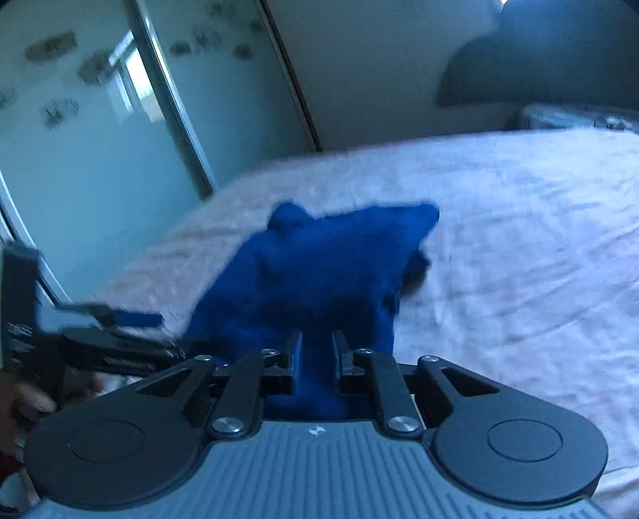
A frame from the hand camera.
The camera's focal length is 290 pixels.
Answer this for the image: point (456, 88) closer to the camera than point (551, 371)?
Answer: no
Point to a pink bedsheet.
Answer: (519, 240)
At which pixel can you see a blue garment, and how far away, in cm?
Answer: (316, 264), 24.6 centimetres
